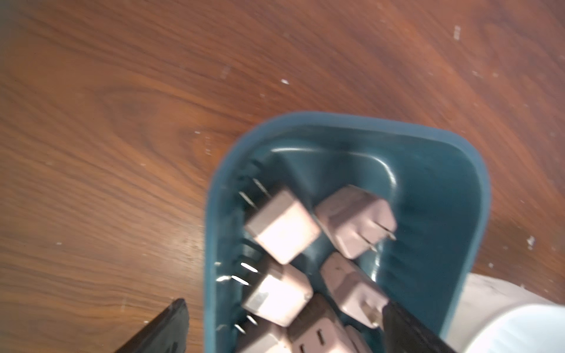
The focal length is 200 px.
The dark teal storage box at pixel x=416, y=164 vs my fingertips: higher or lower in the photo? higher
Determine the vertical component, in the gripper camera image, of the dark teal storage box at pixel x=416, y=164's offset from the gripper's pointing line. up by 0.033 metres
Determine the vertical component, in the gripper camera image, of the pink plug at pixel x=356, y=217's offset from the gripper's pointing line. up by 0.013 metres
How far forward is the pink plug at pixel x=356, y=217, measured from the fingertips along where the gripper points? 0.040 metres
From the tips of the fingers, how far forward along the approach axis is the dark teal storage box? 0.072 metres
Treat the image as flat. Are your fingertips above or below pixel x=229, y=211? below
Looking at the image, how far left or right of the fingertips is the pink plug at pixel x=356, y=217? right by 0.047 metres
